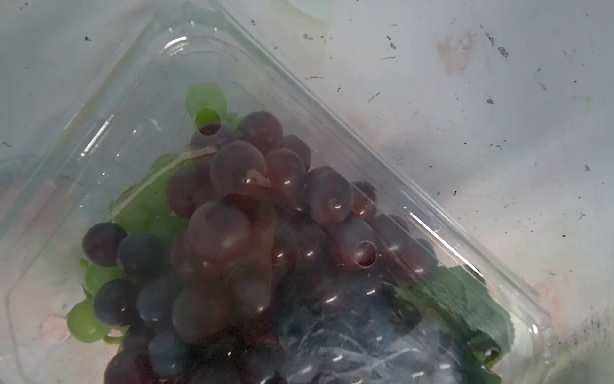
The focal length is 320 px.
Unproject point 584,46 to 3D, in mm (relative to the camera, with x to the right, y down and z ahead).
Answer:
(196, -94, 247)

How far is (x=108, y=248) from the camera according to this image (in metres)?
0.130

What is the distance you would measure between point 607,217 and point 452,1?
187 mm

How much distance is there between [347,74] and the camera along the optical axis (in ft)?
0.672

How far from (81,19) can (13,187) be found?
89mm

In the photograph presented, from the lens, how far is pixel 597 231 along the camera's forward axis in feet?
0.795

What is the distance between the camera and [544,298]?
0.229 meters

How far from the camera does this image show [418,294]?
0.128 m

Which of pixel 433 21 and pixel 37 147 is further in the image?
pixel 433 21

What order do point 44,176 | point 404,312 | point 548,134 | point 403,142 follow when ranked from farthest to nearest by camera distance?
point 548,134 → point 403,142 → point 44,176 → point 404,312

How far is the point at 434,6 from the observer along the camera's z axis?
0.726 ft

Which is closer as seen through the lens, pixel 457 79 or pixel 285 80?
pixel 285 80

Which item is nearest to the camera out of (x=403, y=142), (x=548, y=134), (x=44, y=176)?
(x=44, y=176)

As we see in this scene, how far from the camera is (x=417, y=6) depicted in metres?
0.218

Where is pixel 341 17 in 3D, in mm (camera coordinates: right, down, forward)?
(20, -97, 206)

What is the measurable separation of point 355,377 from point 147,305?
0.080m

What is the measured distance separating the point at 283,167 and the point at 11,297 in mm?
160

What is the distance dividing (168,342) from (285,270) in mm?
48

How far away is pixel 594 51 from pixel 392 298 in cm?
25.1

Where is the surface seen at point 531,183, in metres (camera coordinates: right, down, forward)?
(0.158, -0.004, 0.231)

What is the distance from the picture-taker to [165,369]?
0.339ft

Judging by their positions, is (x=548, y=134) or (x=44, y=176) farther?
(x=548, y=134)

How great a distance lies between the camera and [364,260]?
0.125 meters
